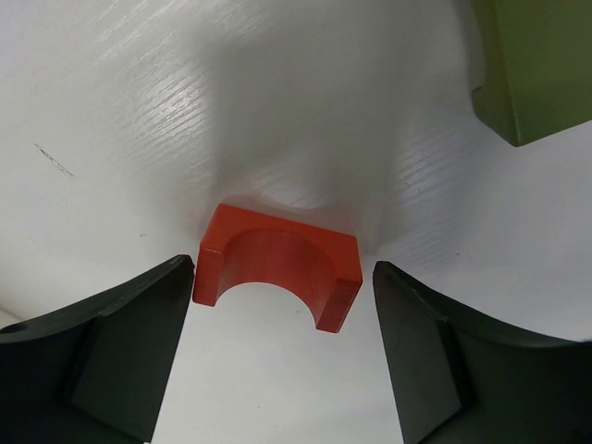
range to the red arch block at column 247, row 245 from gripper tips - 1.8 centimetres
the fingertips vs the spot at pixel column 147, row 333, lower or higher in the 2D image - higher
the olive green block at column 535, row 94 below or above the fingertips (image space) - above
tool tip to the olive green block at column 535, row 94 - 10.2 centimetres
